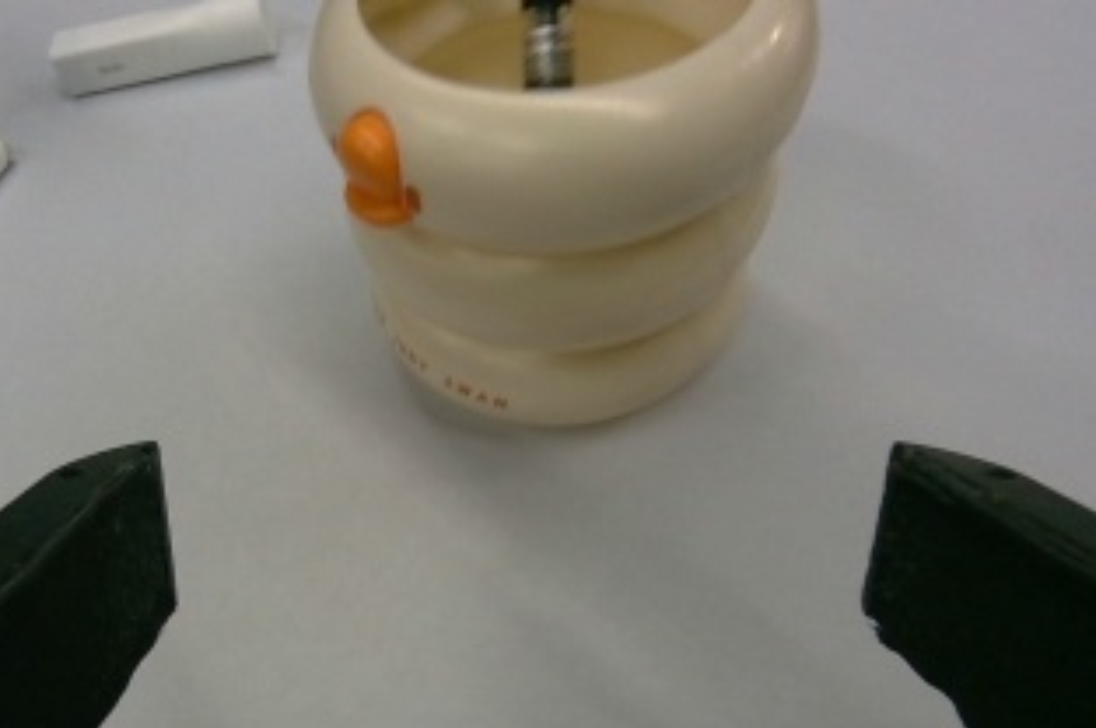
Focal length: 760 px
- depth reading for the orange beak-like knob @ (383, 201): 14.4 cm
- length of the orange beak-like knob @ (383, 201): 2.1 cm
